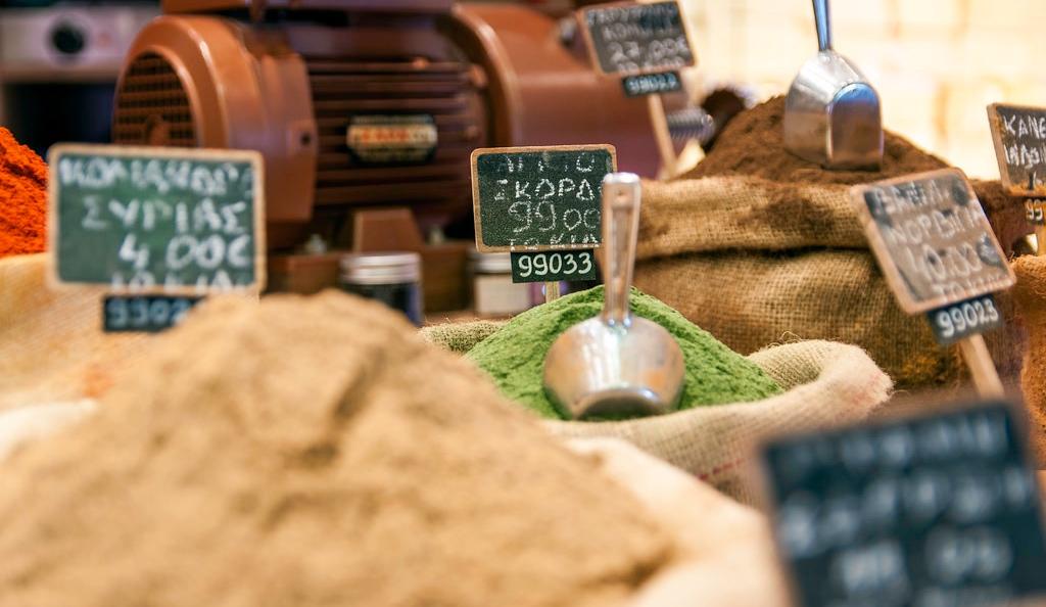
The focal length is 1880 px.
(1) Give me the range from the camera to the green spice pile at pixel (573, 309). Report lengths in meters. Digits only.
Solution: 1.441
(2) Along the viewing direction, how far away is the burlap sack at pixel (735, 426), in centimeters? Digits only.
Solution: 129.1
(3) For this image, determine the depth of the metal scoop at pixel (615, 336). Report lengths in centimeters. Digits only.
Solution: 134.0
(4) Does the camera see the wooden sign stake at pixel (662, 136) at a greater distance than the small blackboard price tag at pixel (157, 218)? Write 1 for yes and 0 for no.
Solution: 1
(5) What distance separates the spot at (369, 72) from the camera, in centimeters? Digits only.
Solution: 235.2
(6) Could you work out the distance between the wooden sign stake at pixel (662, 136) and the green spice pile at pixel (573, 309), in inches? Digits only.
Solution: 25.9
